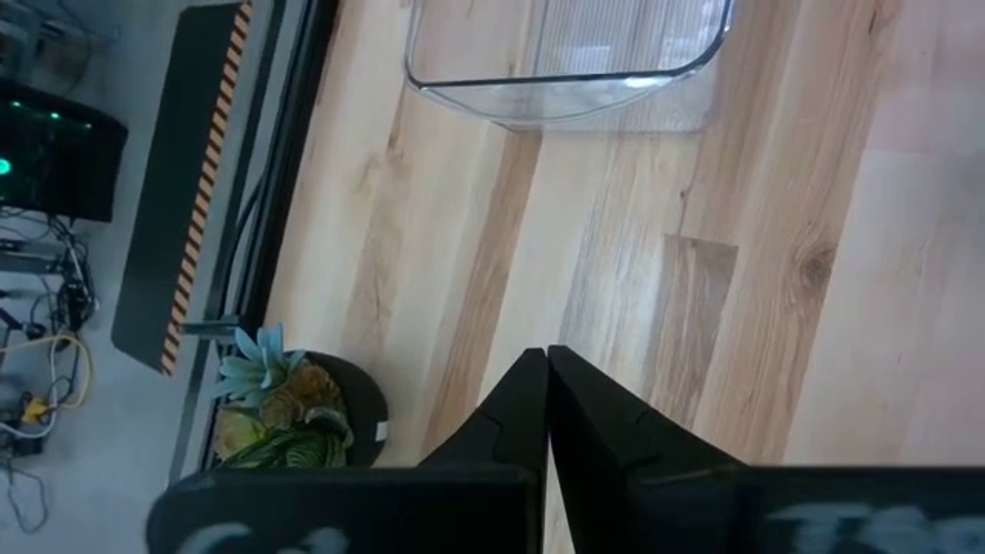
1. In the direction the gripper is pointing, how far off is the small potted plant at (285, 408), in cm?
14.2 centimetres
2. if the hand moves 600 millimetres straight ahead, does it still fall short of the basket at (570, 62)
no
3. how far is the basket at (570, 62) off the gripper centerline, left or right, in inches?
right by 1.4 inches
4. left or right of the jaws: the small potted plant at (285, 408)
left
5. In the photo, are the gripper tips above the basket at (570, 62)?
no
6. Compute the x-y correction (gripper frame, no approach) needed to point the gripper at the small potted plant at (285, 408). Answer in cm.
left by 13.0 centimetres, down by 10.8 centimetres
